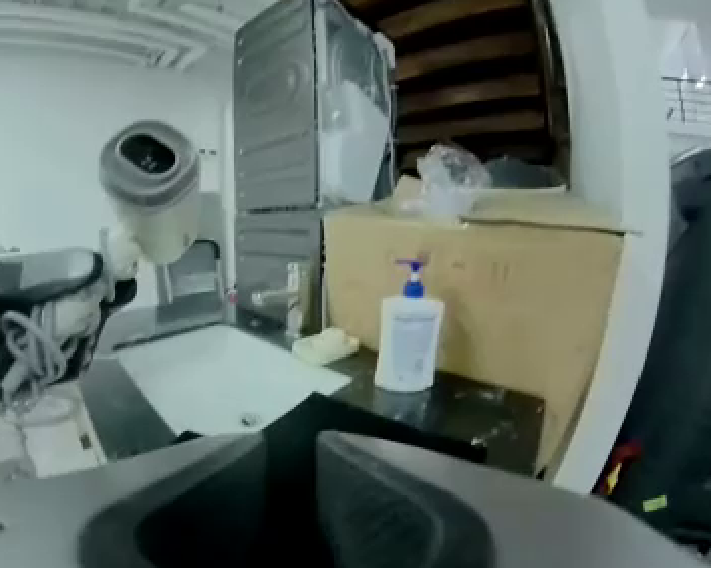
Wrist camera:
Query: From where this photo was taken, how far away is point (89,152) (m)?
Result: Point (89,152) sits about 1.601 meters away.
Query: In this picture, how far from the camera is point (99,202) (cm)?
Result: About 171.6 centimeters from the camera.
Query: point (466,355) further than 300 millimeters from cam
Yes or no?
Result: yes
